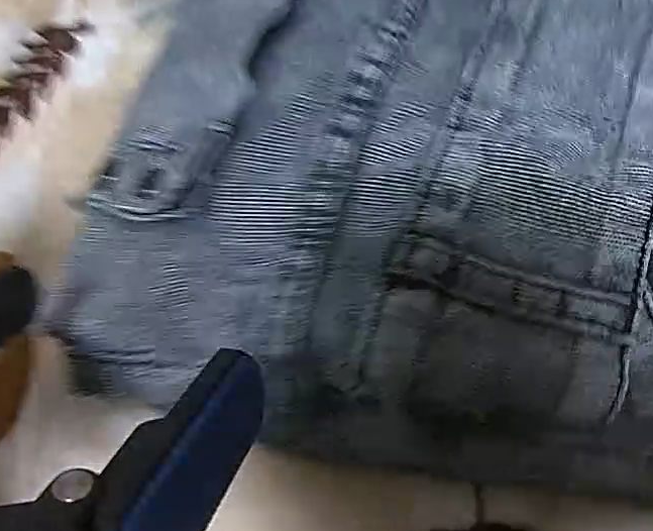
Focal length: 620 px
Operator: Has pixel (137,52) got more than 70 cm of space between it and the camera?
Robot: nope
Operator: Report the depth value at pixel (185,302). [centimetres] Roughly is fine. Digits only.
Robot: 19
Operator: Please estimate how far pixel (528,255) lies from pixel (185,302). [centimetres] Roughly is fine. Digits only.
Robot: 10
